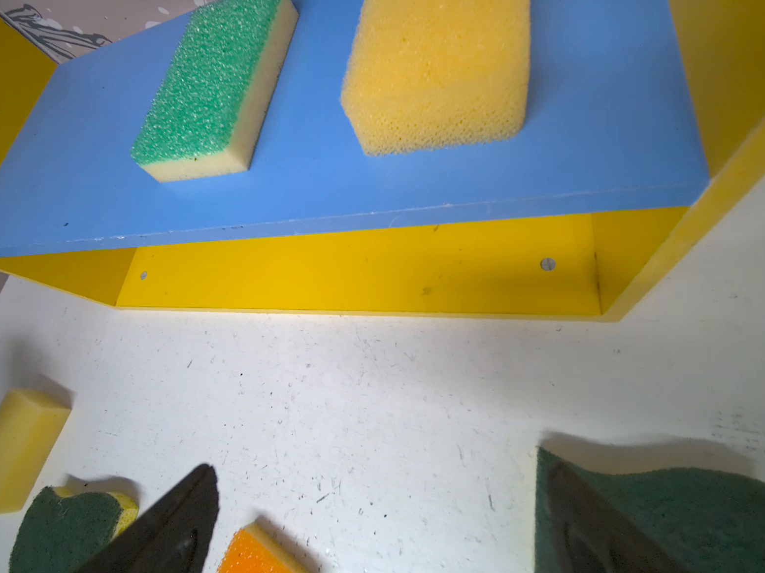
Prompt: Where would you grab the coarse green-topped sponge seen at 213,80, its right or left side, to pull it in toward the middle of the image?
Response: right

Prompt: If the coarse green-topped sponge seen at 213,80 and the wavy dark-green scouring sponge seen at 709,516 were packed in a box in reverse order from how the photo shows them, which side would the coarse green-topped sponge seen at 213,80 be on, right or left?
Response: right

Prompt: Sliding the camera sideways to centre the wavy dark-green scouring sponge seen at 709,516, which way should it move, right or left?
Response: right

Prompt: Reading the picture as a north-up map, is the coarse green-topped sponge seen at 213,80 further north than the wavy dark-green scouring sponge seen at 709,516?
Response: yes

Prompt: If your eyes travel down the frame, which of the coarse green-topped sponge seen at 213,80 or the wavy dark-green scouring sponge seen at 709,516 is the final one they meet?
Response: the wavy dark-green scouring sponge

